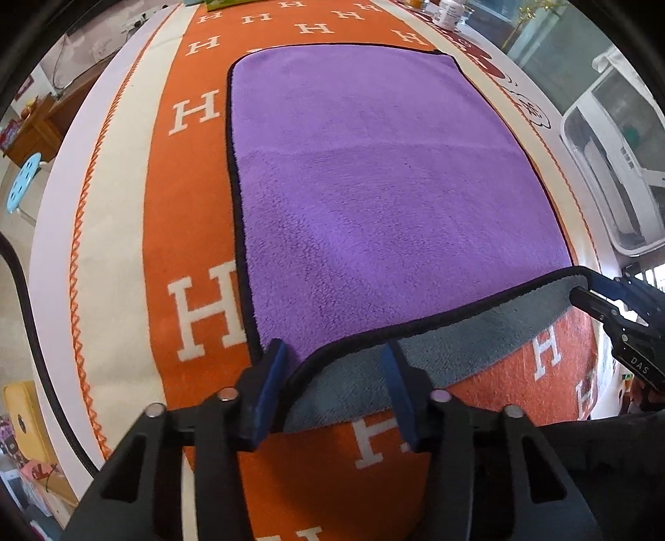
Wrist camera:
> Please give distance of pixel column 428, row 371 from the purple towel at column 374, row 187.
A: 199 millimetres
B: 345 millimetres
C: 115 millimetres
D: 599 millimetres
C
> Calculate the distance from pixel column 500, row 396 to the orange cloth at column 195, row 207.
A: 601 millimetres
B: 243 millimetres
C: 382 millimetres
B
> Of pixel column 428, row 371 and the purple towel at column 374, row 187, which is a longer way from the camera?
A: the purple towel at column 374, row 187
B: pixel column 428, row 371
A
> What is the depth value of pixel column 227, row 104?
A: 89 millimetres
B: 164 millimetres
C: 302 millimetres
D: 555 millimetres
B
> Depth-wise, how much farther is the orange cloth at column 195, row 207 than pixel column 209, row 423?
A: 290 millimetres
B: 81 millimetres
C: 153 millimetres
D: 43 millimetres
B
